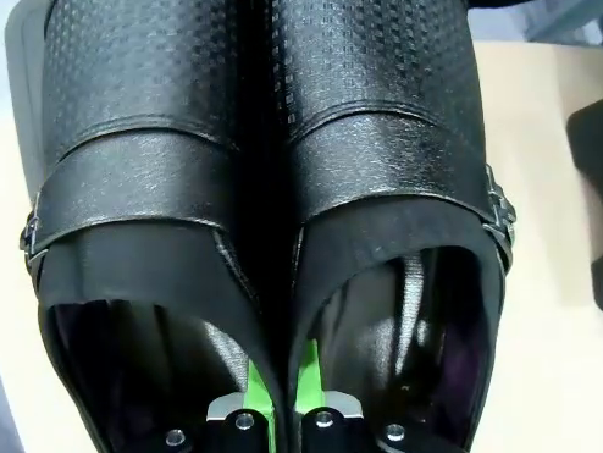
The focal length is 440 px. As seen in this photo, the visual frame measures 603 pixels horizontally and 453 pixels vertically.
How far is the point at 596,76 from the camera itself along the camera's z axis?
334mm

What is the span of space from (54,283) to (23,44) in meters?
0.140

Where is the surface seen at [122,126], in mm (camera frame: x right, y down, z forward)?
(-46, -26, 106)

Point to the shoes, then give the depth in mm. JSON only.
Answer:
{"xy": [265, 193], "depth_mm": 130}

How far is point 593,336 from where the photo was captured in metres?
0.319

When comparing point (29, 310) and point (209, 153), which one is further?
point (29, 310)

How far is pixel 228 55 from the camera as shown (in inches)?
4.79

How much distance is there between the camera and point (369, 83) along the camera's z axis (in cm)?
11.5

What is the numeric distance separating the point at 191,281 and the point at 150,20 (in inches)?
2.93

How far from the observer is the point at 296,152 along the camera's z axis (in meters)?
0.119

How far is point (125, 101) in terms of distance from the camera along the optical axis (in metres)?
0.107

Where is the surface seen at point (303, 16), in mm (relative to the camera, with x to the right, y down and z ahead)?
(1, -62, 121)

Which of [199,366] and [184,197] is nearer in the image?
[184,197]

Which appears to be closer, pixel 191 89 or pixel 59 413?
pixel 191 89

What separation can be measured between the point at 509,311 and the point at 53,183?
0.312 metres

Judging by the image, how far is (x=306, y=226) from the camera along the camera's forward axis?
11.1 cm

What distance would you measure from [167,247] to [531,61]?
0.351 meters

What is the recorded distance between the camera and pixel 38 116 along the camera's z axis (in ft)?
0.558
